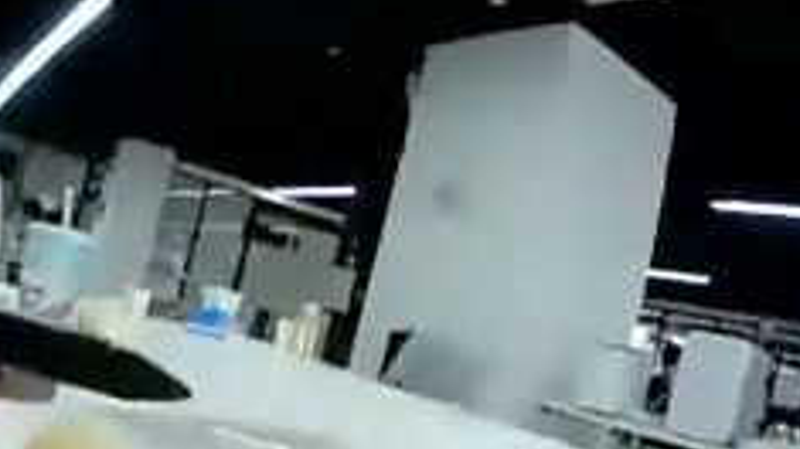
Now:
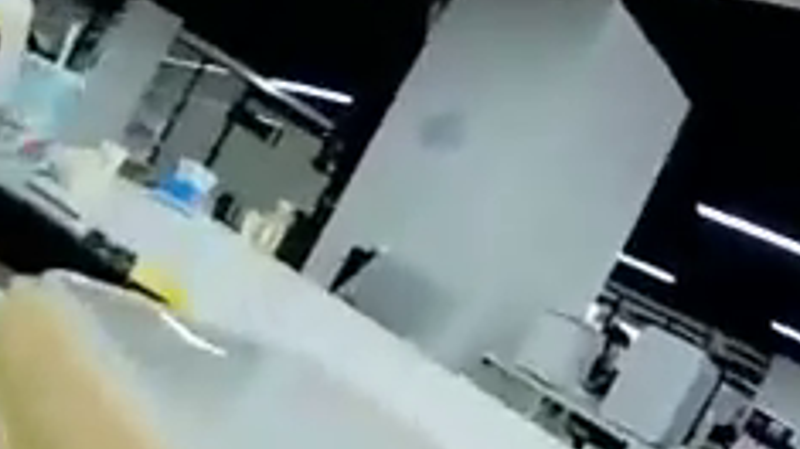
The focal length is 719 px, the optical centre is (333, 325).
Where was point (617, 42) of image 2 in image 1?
[589, 67]
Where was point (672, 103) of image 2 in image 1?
[659, 110]
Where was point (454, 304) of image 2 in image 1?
[499, 362]
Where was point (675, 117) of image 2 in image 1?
[666, 122]
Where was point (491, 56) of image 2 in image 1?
[474, 113]
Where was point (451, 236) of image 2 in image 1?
[481, 298]
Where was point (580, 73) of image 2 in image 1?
[562, 106]
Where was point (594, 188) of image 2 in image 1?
[605, 214]
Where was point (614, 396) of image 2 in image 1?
[675, 409]
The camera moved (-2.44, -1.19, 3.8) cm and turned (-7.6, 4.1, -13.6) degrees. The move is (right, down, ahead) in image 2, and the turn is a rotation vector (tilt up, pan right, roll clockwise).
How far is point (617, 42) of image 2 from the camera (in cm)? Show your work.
Match in image 1: (589, 67)
Lens distortion: too large to triangulate
Estimated depth ≈ 309.6 cm
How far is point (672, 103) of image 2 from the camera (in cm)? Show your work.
Match in image 1: (659, 110)
Lens distortion: too large to triangulate
Estimated depth ≈ 352.5 cm
